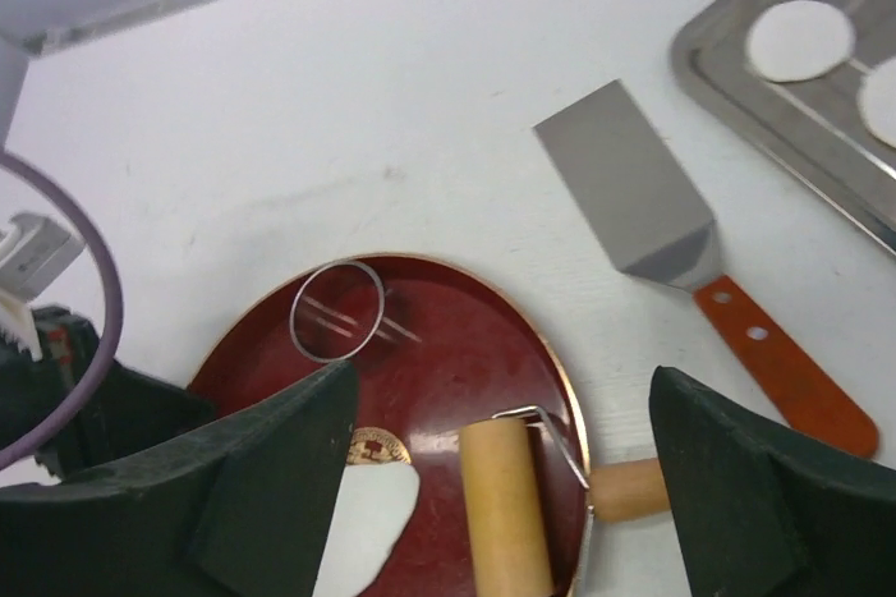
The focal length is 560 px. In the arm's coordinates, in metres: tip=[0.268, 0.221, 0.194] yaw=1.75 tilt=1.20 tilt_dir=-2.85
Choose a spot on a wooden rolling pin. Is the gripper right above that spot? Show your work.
Wooden rolling pin: pixel (628, 492)
Going straight down, the gripper lands at: (600, 434)
Offset right in the picture ≈ 0.017 m
Offset up in the picture ≈ -0.033 m
Picture right, in the arm's axes = (cos(yaw), sin(yaw)) = (cos(1.75), sin(1.75)) = (-0.178, 0.984)
Picture up, in the arm's axes = (-sin(yaw), cos(yaw)) = (-0.984, -0.178)
Move = offset right · picture right + offset up · picture up = 0.017 · (-0.178, 0.984) + (-0.033) · (-0.984, -0.178) = (0.029, 0.023) m
Target = tip + move = (0.268, 0.221) + (0.029, 0.023) = (0.297, 0.244) m
Distance to move = √(0.029² + 0.023²) = 0.037 m
Lined up (within 0.02 m)? 0.037 ≥ 0.02, so no
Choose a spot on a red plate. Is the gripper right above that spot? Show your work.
Red plate: pixel (482, 370)
Going straight down, the gripper lands at: (600, 434)
Offset right in the picture ≈ -0.075 m
Offset up in the picture ≈ 0.044 m
Picture right, in the arm's axes = (cos(yaw), sin(yaw)) = (cos(1.75), sin(1.75)) = (-0.178, 0.984)
Picture up, in the arm's axes = (-sin(yaw), cos(yaw)) = (-0.984, -0.178)
Move = offset right · picture right + offset up · picture up = -0.075 · (-0.178, 0.984) + 0.044 · (-0.984, -0.178) = (-0.030, -0.082) m
Target = tip + move = (0.268, 0.221) + (-0.030, -0.082) = (0.238, 0.139) m
Distance to move = √((-0.030)² + (-0.082)²) = 0.087 m
Lined up (within 0.02 m)? 0.087 ≥ 0.02, so no
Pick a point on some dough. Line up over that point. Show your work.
Dough: pixel (802, 37)
Going straight down, the gripper lands at: (600, 434)
Offset right in the picture ≈ 0.148 m
Offset up in the picture ≈ 0.253 m
Picture right, in the arm's axes = (cos(yaw), sin(yaw)) = (cos(1.75), sin(1.75)) = (-0.178, 0.984)
Picture up, in the arm's axes = (-sin(yaw), cos(yaw)) = (-0.984, -0.178)
Move = offset right · picture right + offset up · picture up = 0.148 · (-0.178, 0.984) + 0.253 · (-0.984, -0.178) = (-0.275, 0.101) m
Target = tip + move = (0.268, 0.221) + (-0.275, 0.101) = (-0.007, 0.322) m
Distance to move = √((-0.275)² + 0.101²) = 0.293 m
Lined up before moving (within 0.02 m)? 0.293 ≥ 0.02, so no
